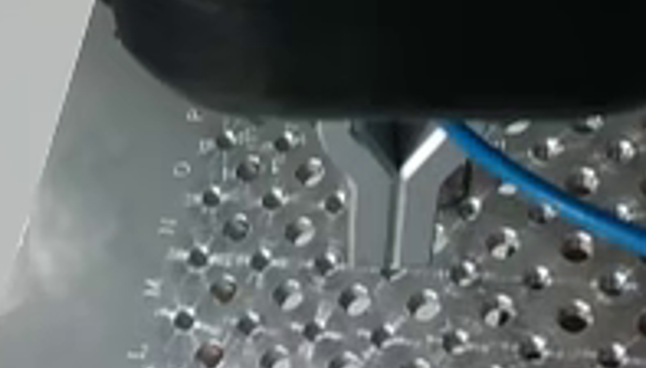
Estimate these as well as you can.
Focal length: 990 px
point (644, 310) depth value: 26.4 centimetres
point (86, 248) camera range: 31.4 centimetres
point (34, 234) depth from viewpoint: 32.1 centimetres
point-to-point distance point (86, 248)–point (273, 218): 6.1 centimetres
point (175, 205) depth estimate: 31.3 centimetres
depth at point (50, 346): 30.1 centimetres
3D dist point (175, 205) to point (34, 234): 4.8 centimetres
